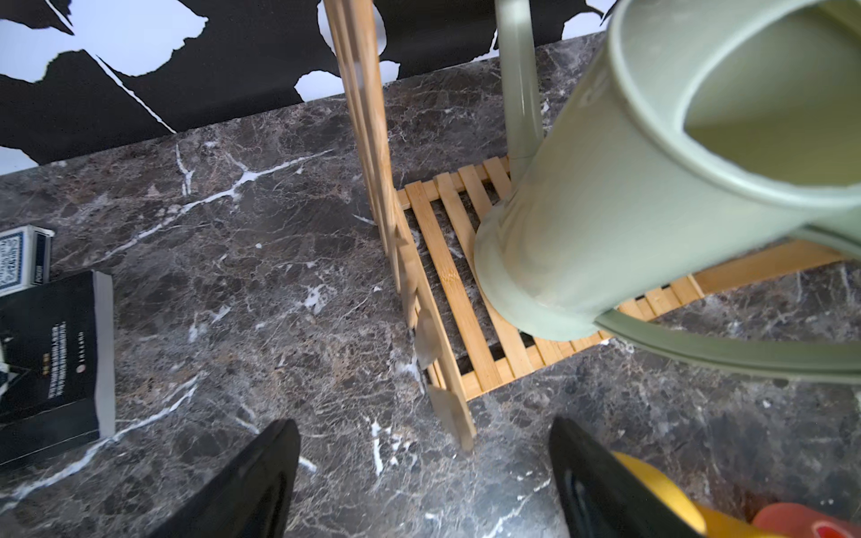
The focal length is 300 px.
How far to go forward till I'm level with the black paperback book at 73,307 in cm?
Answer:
about 17.0 cm
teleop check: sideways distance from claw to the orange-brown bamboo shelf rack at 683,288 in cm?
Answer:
26.1 cm to the right
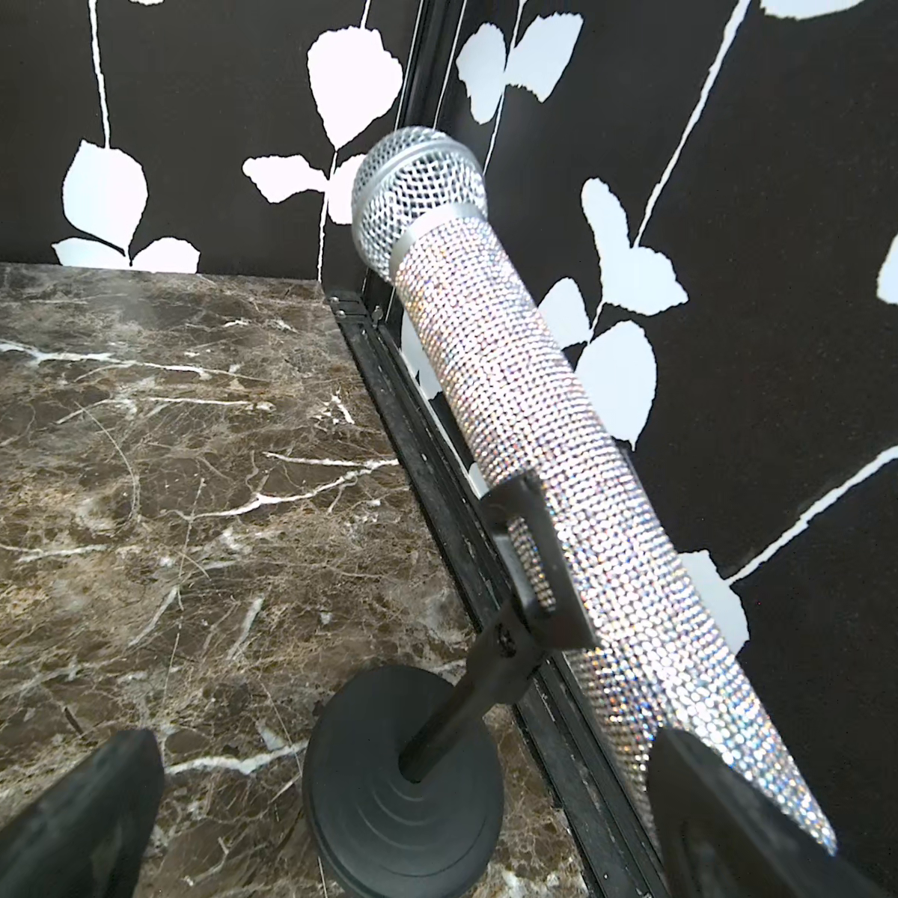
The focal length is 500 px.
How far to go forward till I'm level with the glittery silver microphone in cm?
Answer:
about 2.7 cm
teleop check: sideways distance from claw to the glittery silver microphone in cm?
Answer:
6.4 cm to the right
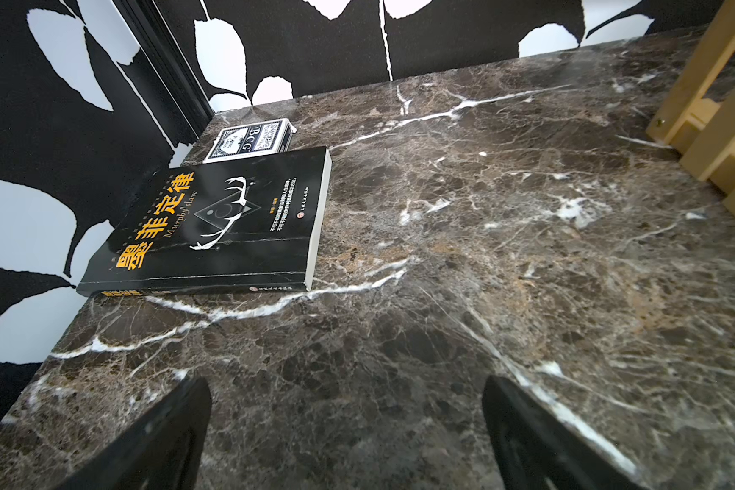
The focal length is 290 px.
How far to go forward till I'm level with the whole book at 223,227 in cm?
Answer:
about 15.9 cm
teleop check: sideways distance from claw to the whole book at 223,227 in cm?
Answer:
10.5 cm to the left
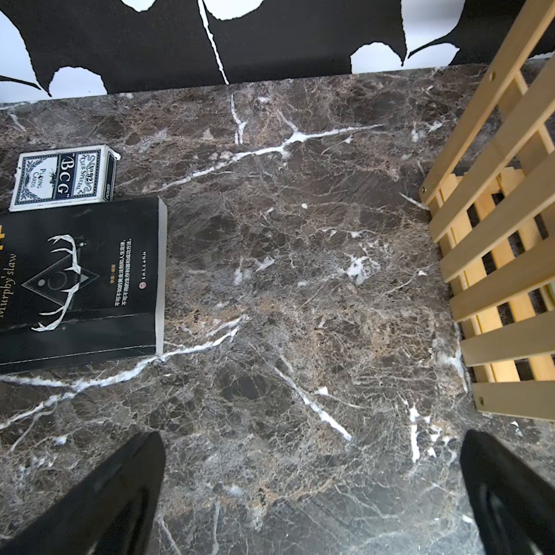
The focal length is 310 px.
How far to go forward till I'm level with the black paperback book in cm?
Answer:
about 18.1 cm
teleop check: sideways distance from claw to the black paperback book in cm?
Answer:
24.1 cm to the left
